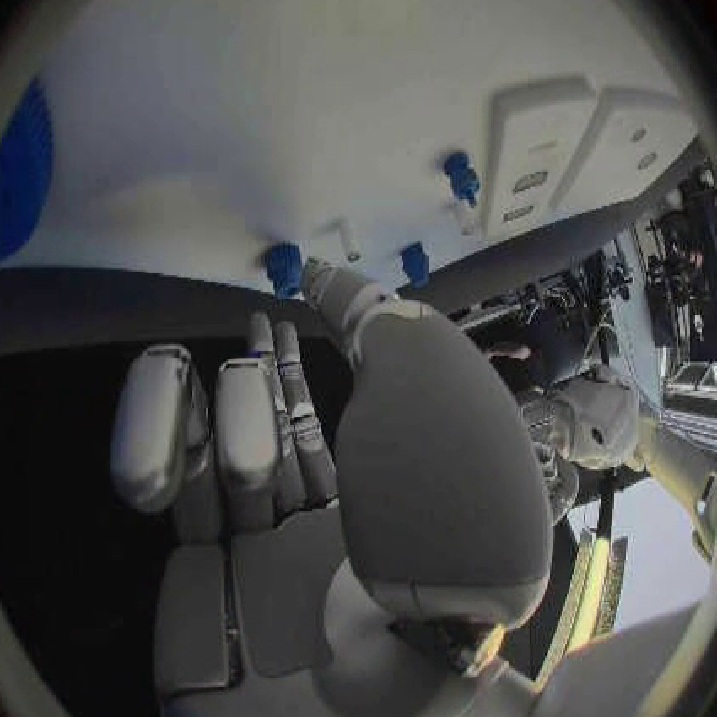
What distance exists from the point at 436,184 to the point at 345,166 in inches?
2.22

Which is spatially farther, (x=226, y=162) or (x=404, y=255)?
(x=404, y=255)

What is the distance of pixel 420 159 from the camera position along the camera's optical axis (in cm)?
9.0

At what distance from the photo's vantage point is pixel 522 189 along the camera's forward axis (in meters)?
0.110

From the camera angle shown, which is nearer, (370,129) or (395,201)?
(370,129)

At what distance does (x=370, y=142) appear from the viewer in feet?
0.248

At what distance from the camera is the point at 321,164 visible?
0.260 feet

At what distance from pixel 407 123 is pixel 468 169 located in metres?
0.041

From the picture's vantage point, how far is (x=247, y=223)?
93 millimetres

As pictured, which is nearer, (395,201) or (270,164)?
(270,164)

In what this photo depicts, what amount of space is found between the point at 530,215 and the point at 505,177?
7.8 centimetres

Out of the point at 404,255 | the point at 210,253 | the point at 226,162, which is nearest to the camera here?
the point at 226,162

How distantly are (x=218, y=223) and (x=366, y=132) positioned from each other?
70 millimetres

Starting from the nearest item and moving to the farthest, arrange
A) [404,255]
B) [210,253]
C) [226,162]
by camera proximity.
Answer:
[226,162]
[210,253]
[404,255]

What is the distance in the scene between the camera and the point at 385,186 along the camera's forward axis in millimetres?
103

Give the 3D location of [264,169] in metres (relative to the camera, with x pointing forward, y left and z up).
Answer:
(0.070, 0.035, 0.058)

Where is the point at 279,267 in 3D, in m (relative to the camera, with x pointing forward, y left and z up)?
(0.121, 0.045, 0.042)

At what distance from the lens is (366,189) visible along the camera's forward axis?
102 mm

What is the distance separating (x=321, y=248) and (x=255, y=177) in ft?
0.223

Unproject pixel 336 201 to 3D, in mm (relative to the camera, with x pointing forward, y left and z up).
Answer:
(103, 10, 63)

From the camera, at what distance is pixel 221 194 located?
72 millimetres

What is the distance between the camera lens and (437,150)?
0.086m

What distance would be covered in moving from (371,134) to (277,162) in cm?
3.7
